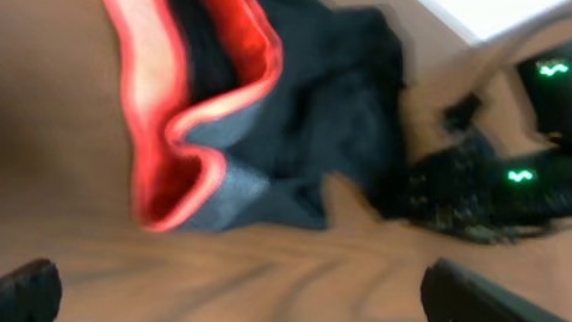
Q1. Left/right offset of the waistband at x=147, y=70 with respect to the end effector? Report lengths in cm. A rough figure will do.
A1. It's 7 cm to the left.

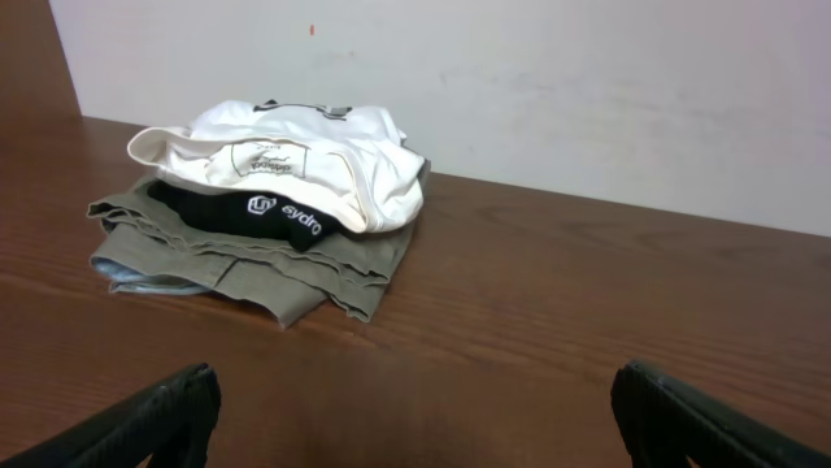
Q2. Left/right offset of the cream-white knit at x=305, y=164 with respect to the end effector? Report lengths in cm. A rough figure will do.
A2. It's 9 cm to the left.

